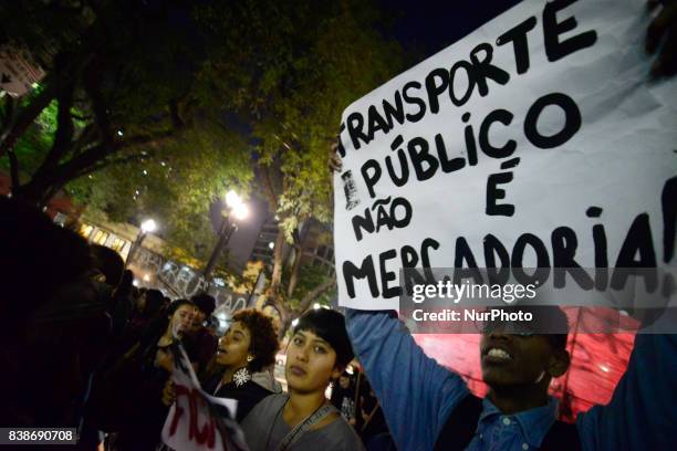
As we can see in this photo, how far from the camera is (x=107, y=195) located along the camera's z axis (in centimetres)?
1700

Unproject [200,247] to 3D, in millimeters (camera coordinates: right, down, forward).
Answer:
(-13476, 2111, 35781)

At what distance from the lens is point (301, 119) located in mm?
9922

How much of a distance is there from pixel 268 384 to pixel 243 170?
29.8 ft

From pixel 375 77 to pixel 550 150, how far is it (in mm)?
8224

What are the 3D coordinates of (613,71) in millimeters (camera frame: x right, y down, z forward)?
(1048, -588, 1395)

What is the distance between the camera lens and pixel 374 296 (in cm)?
209

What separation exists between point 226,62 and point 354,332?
8.75 metres

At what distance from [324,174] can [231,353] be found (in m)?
6.80

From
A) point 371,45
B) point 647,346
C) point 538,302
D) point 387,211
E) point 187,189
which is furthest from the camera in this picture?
point 187,189

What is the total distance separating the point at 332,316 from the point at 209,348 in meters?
2.63

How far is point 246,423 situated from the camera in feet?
7.57

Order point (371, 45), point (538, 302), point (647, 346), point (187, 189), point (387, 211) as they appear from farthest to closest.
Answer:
point (187, 189), point (371, 45), point (387, 211), point (538, 302), point (647, 346)

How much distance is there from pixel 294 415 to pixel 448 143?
177 centimetres

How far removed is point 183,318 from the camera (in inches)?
163

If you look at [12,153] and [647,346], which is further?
[12,153]

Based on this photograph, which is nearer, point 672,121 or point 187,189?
point 672,121

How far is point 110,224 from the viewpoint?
29.2 meters

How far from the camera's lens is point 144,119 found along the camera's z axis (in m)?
10.5

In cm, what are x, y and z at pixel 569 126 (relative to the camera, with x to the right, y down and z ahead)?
(95, -41, 151)

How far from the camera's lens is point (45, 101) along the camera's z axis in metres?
7.95

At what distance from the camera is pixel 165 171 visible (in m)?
12.5

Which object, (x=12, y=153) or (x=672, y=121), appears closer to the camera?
(x=672, y=121)
